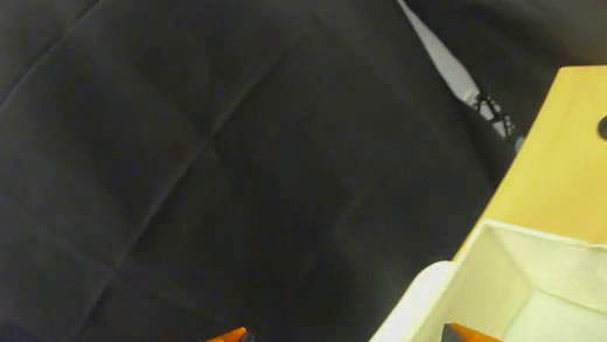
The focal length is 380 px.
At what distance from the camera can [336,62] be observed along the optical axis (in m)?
0.765

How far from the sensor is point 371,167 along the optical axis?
0.832 metres

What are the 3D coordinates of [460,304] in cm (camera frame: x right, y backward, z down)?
(12.7, -27.8, 12.6)

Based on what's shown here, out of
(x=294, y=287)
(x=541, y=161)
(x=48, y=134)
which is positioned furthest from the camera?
(x=294, y=287)

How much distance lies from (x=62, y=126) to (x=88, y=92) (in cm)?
8.5

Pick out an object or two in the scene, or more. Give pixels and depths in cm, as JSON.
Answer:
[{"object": "wooden table", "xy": [581, 180], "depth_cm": 41.1}, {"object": "cream fabric storage box", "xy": [593, 273], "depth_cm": 22.6}]

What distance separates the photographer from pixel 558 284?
292mm

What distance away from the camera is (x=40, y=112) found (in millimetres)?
580

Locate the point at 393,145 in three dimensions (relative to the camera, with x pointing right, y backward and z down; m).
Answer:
(0.201, -0.839, -0.067)

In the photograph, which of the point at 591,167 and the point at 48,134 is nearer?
the point at 591,167

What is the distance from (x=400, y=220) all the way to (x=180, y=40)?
662 millimetres

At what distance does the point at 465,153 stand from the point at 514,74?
27.4cm

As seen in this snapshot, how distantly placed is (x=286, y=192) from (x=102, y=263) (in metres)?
0.412

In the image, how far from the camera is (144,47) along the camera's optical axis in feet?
2.086

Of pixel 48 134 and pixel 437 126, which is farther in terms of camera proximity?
pixel 437 126

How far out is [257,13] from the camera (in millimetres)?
694

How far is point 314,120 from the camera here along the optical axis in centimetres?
77.3

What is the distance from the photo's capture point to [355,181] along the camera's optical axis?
0.826 m
